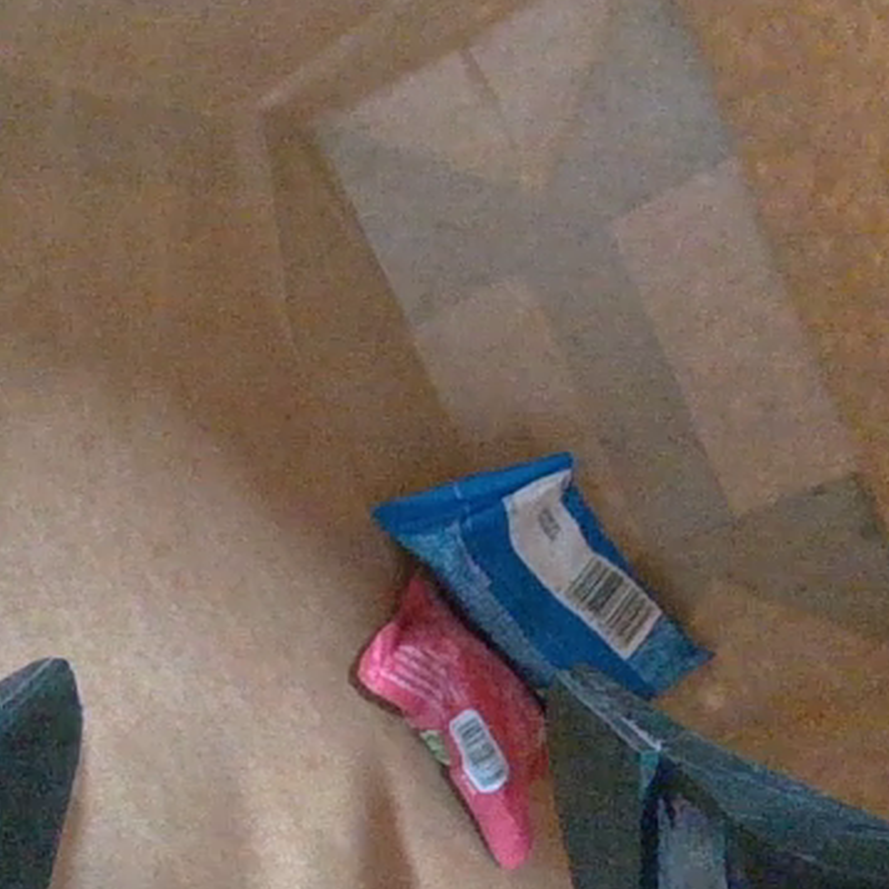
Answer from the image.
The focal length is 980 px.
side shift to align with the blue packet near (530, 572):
right by 61 millimeters
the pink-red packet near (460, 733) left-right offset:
right by 35 millimeters
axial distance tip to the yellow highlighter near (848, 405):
no yellow highlighter in view
